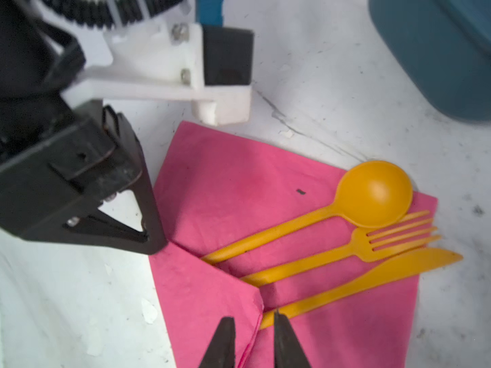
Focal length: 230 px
<question>To tow the fork seen at x=369, y=246 toward the nearer side edge of the picture, do you pull it right?</question>
<answer>yes</answer>
<question>If only the left half of the picture were blacked out, would the fork seen at x=369, y=246 be mostly blacked out too?</question>
<answer>no</answer>
